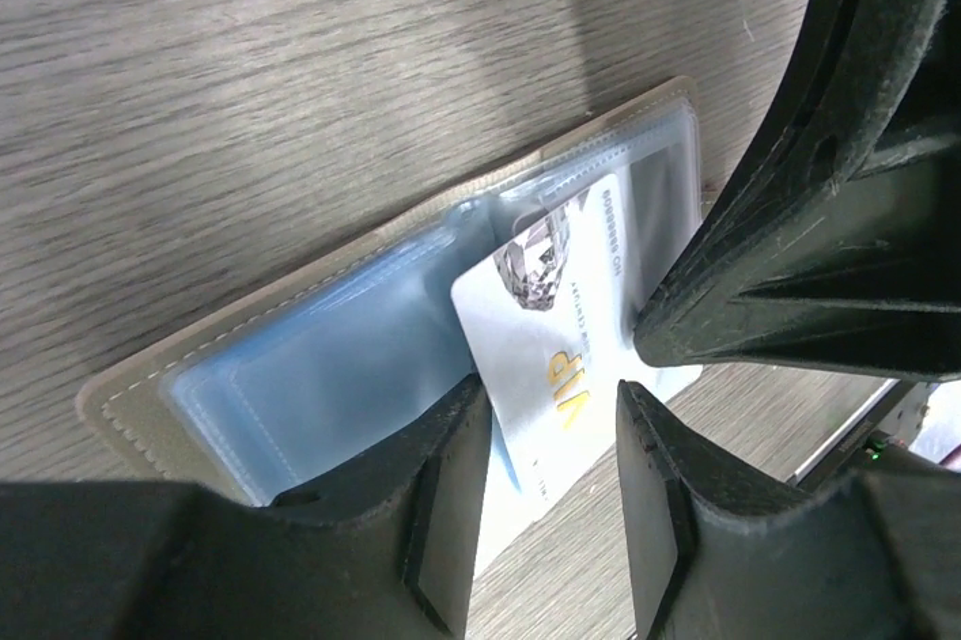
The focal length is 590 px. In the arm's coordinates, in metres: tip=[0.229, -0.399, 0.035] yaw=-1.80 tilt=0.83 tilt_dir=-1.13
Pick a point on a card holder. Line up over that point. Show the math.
Card holder: at (277, 387)
Where the gripper would land: (544, 384)
Gap right in the image ~ -0.061 m
Gap up in the image ~ 0.018 m
Image right, in the arm's axes = (cos(yaw), sin(yaw)) = (cos(-1.80), sin(-1.80)) = (-0.227, -0.974)
Image up, in the arm's axes = (-sin(yaw), cos(yaw)) = (0.974, -0.227)
Move = gap right * image right + gap up * image up = -0.061 * (-0.227, -0.974) + 0.018 * (0.974, -0.227) = (0.031, 0.055) m
Goal = tip + move = (0.229, -0.399) + (0.031, 0.055) = (0.260, -0.344) m
Distance to move = sqrt(0.031**2 + 0.055**2) = 0.063 m
Lined up before the move (within 0.02 m)? 0.063 >= 0.02, so no
